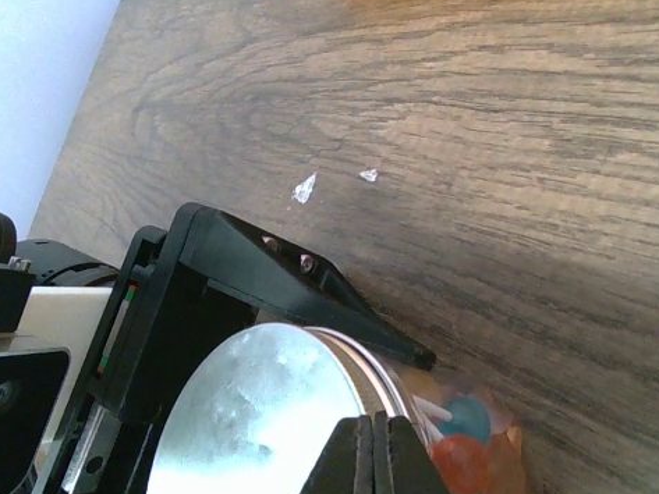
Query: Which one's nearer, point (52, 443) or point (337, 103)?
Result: point (52, 443)
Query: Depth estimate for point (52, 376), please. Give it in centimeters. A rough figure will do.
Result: 15
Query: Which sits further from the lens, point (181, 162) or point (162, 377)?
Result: point (181, 162)
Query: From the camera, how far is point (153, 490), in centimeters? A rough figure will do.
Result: 14
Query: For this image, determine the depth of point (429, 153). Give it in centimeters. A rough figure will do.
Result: 20
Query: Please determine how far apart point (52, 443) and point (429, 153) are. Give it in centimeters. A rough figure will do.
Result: 16
